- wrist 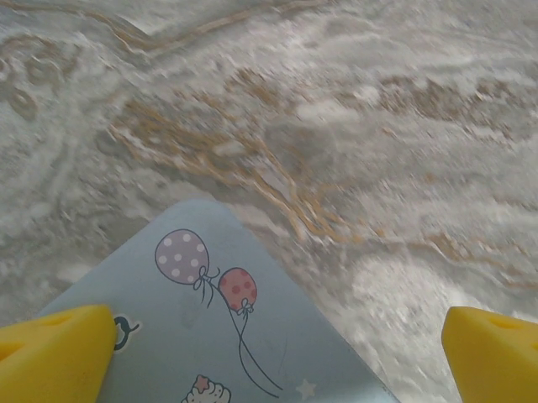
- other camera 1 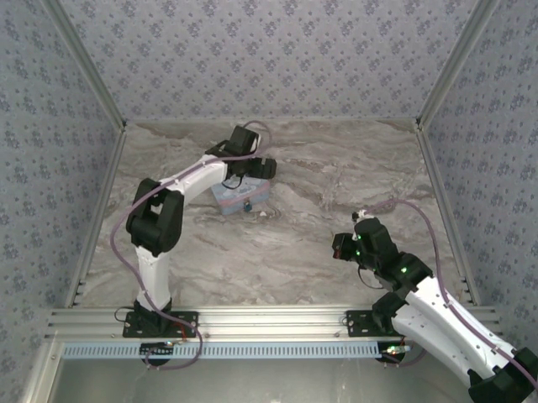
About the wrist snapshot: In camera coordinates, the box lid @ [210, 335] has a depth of 3.7 inches.
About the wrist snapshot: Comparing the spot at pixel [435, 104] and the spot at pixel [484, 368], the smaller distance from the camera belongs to the spot at pixel [484, 368].
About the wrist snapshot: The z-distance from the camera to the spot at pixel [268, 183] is 7.4 inches.
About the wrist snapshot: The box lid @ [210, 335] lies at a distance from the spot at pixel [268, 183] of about 4.2 inches.
